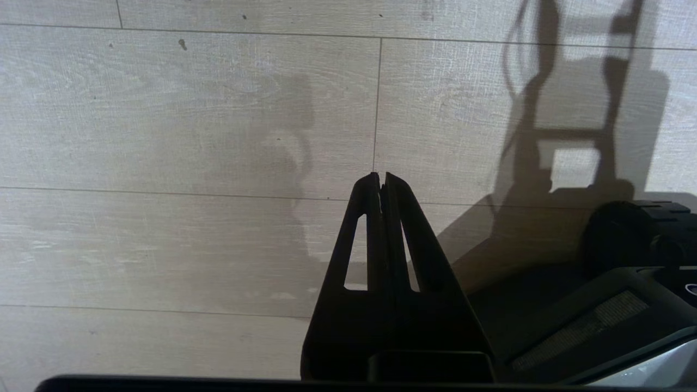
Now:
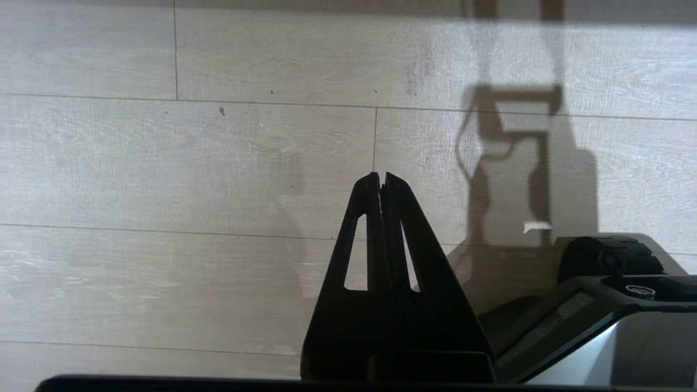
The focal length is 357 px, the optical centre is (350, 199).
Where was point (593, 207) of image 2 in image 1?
[636, 163]
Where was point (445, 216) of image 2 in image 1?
[460, 174]
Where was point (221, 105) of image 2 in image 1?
[180, 36]
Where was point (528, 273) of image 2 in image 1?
[549, 235]
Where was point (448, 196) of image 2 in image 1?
[466, 150]
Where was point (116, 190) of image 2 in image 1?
[67, 145]
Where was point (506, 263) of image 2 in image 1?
[525, 225]
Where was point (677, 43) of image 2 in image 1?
out of view
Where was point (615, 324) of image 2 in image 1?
[676, 348]
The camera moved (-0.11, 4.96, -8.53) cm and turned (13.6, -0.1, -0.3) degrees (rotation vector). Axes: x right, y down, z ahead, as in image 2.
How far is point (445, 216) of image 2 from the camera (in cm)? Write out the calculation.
In image 1: (460, 174)
Lens distortion: small
Without the rotation = (460, 174) rotated by (-13.6, 0.1, 0.3) degrees = (462, 260)
Shift in y = 260 - 216 = 44 px
Pixels from centre = 260 - 199 = 61 px
Depth = (focal length · move down - pixels from centre · move ahead) / shift = (357 · 4.96 - 61 · (-8.53)) / 44 = (1770.72 - (-520.33)) / 44 = 2291.05 / 44 = 52.1 cm
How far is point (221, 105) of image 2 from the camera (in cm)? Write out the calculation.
In image 1: (180, 36)
Lens distortion: small
Without the rotation = (180, 36) rotated by (-13.6, 0.1, 0.3) degrees = (194, 129)
Shift in x = 194 - 221 = -27 px
Pixels from centre = 194 - 350 = -156 px
Depth = (focal length · move right - pixels from centre · move ahead) / shift = (357 · (-0.11) - (-156) · (-8.53)) / (-27) = (-39.27 - 1330.68) / (-27) = -1369.95 / (-27) = 50.7 cm
